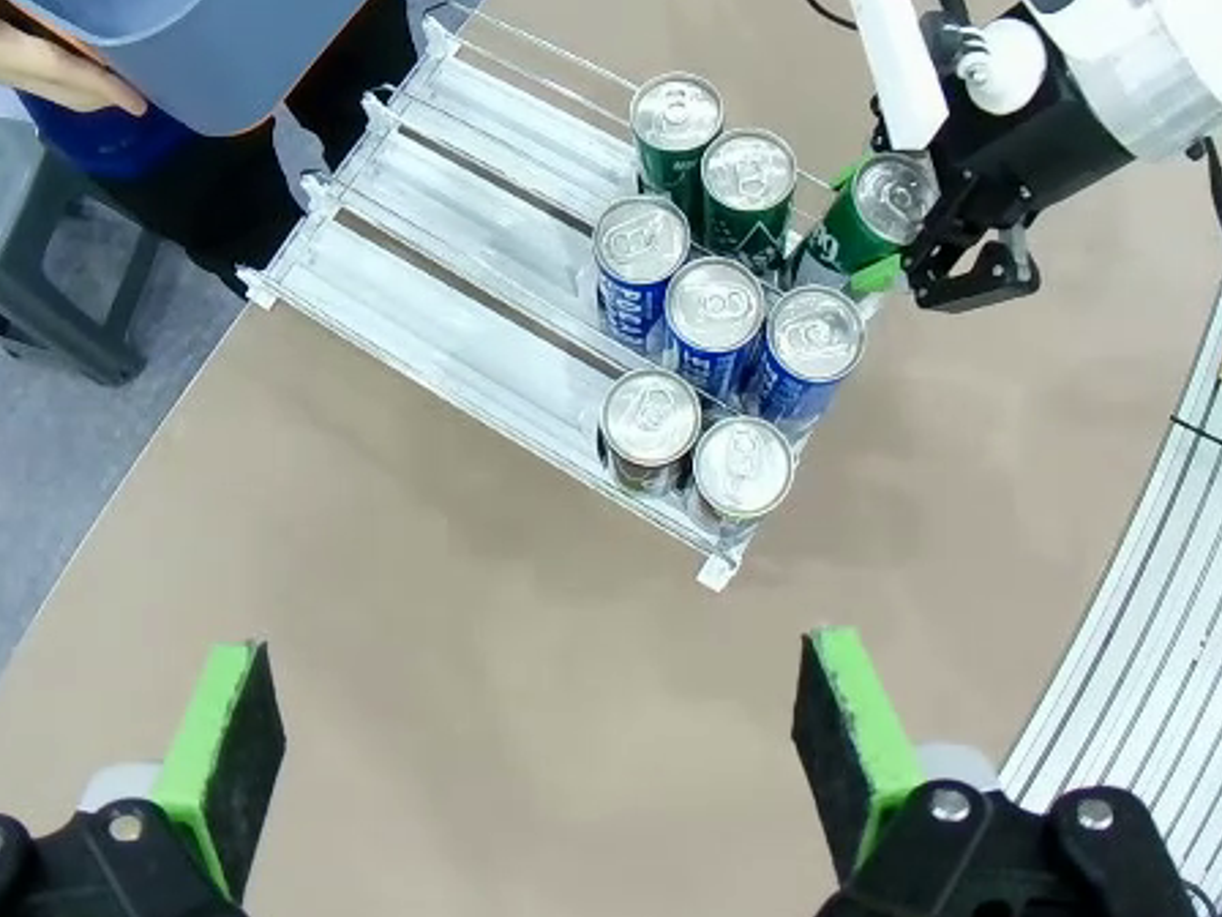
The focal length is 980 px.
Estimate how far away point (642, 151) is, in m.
0.541
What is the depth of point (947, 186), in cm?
42.0
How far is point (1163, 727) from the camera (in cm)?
64.3
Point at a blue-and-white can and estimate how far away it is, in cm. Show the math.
Position in the image: (816, 334)
Endpoints: (764, 334), (842, 378)
Size in pixels = √((842 − 764)² + (378 − 334)²) = 90 px
Real size ≈ 4.6 cm
Distance = focal length × real size ÷ size in pixels = 980 × 4.6 ÷ 90 = 50.1 cm
